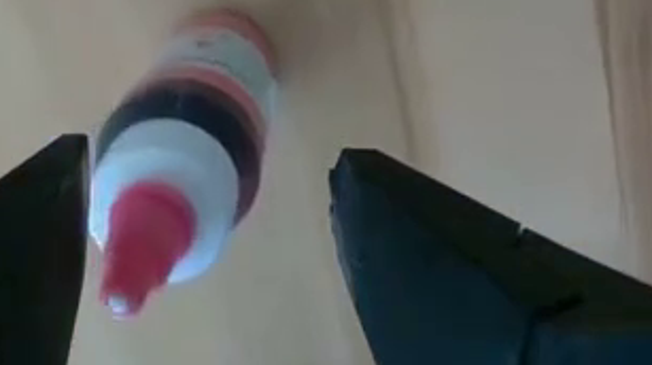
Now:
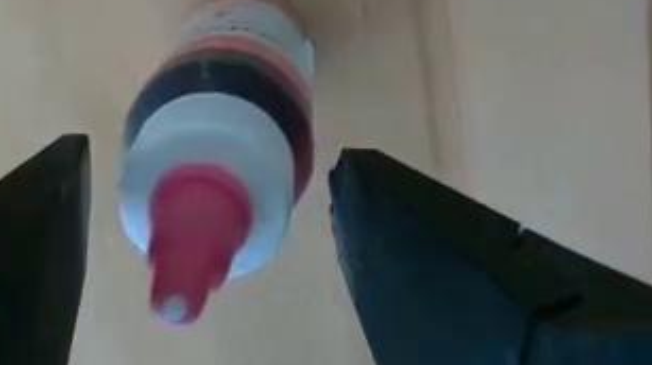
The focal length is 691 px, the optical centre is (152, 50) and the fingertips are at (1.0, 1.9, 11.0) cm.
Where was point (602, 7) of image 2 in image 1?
[552, 4]
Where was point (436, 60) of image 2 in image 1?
[403, 64]
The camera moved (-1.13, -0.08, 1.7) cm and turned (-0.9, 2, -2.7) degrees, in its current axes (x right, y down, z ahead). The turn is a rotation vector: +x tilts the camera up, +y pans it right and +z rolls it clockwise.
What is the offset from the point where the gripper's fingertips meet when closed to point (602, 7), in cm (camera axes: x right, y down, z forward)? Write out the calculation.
Match in image 1: (552, 4)
Lens distortion: small
Without the rotation = (552, 4) rotated by (0.9, -2, 2.7) degrees = (523, 12)
Parallax in x = 523 - 602 = -79 px
Pixels from centre = 523 - 152 = 371 px
Depth = (focal length · move right - pixels from centre · move ahead) / parallax = (691 · (-1.13) - 371 · 1.7) / (-79) = (-780.83 - 630.7) / (-79) = -1411.53 / (-79) = 17.9 cm
Right of the camera = (x - centre x) · depth / focal length = (602 - 152) · 17.9 / 691 = 11.7 cm
Down from the camera = (y - centre y) · depth / focal length = (7 - 50) · 17.9 / 691 = -1.1 cm
From the fingertips = (right, down, depth) - fingertips = (11.7, -1.1, 17.9) - (1.0, 1.9, 11.0) = (10.7, -3.0, 6.9) cm
Between the fingers? no
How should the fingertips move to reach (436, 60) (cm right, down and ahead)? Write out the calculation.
Match in image 1: (403, 64)
Lens distortion: small
Without the rotation = (403, 64) rotated by (0.9, -2, 2.7) degrees = (375, 64)
Parallax in x = 375 - 436 = -61 px
Pixels from centre = 375 - 152 = 223 px
Depth = (focal length · move right - pixels from centre · move ahead) / parallax = (691 · (-1.13) - 223 · 1.7) / (-61) = (-780.83 - 379.1) / (-61) = -1159.93 / (-61) = 19.0 cm
Right of the camera = (x - centre x) · depth / focal length = (436 - 152) · 19.0 / 691 = 7.8 cm
Down from the camera = (y - centre y) · depth / focal length = (60 - 50) · 19.0 / 691 = 0.3 cm
From the fingertips = (right, down, depth) - fingertips = (7.8, 0.3, 19.0) - (1.0, 1.9, 11.0) = (6.8, -1.6, 8.0) cm
Between the fingers? no
